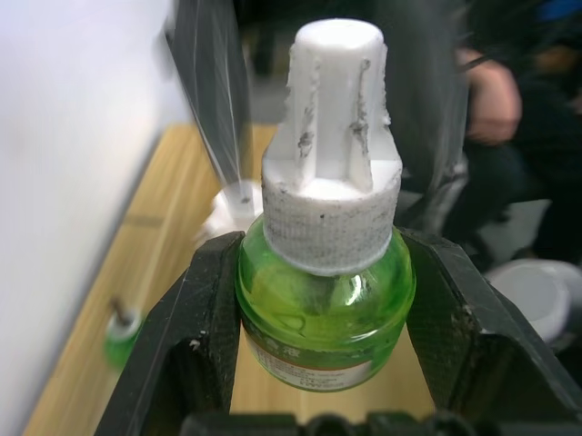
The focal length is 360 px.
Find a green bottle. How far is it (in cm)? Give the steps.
Pixel: (324, 300)
Endpoints: (326, 20), (326, 391)
Apparent size = 391 − 20 = 371 px
True size ≈ 7.1 cm
Distance = focal length × true size / apparent size = 360 × 7.1 / 371 = 6.9 cm
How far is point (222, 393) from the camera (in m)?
0.066
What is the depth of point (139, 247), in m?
0.374
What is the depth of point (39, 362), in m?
0.278
